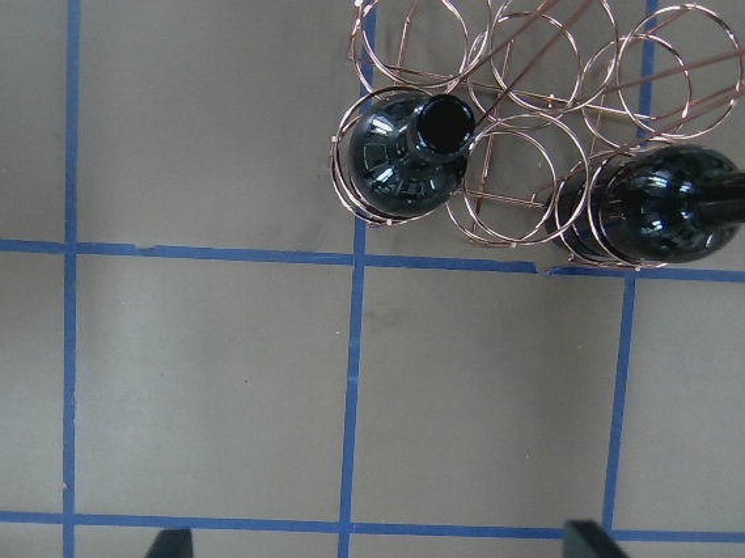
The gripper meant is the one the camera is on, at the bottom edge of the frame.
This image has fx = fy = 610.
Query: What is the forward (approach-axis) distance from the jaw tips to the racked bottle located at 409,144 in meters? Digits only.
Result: 0.131
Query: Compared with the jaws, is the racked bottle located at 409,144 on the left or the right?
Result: right
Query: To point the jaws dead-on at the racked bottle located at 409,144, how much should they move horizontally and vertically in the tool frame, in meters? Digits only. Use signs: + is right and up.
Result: [0.025, 0.125]
